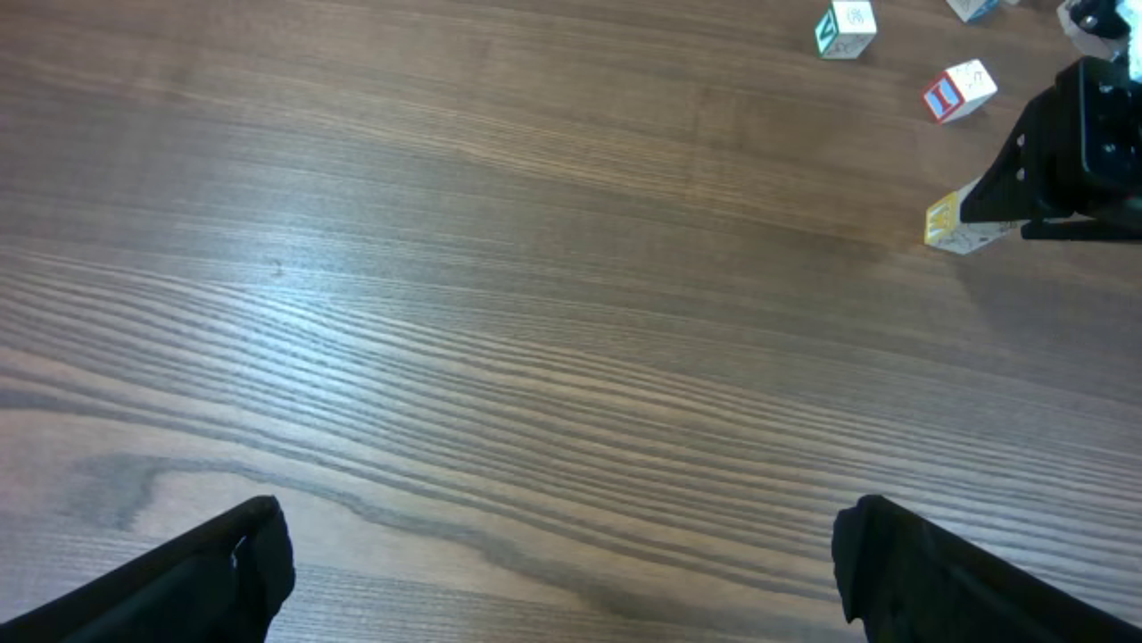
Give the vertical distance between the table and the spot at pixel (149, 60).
It's 0.0 inches up.
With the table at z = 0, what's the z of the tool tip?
The drop is 10.4 inches.
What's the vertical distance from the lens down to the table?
The camera is at 14.4 inches.
